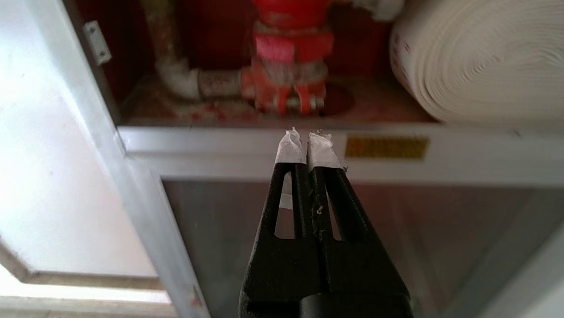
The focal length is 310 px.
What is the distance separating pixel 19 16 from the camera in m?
0.49

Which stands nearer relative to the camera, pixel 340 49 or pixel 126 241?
pixel 340 49

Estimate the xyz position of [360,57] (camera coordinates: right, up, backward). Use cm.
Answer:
(11.4, 14.7, -45.1)

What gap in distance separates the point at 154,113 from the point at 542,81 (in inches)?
17.47

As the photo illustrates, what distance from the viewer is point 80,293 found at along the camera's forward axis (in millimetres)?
1070

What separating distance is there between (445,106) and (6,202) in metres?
1.03

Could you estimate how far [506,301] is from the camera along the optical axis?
0.57m

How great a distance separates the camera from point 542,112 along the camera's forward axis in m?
0.35

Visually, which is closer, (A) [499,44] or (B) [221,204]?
(A) [499,44]

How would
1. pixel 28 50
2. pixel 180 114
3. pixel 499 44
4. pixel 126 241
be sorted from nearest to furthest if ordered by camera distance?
pixel 499 44, pixel 180 114, pixel 28 50, pixel 126 241

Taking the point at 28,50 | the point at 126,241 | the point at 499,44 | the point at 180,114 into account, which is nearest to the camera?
the point at 499,44

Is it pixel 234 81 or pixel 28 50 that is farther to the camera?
pixel 28 50

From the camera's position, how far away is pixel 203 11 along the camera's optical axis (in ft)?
1.39

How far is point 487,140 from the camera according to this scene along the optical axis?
1.120ft

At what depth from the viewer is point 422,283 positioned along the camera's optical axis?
0.55 m

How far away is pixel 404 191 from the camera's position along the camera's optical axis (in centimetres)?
40.0

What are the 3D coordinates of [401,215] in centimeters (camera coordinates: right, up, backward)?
(16.5, -7.8, -43.3)

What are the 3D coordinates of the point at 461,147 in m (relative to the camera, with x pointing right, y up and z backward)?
(0.201, 0.013, -0.349)

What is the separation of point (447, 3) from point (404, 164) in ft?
0.56

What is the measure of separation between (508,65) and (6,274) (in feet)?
4.61

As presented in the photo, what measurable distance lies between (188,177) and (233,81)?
13.6cm

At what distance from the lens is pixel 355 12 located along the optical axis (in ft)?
1.33

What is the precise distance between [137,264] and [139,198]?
66.1 centimetres
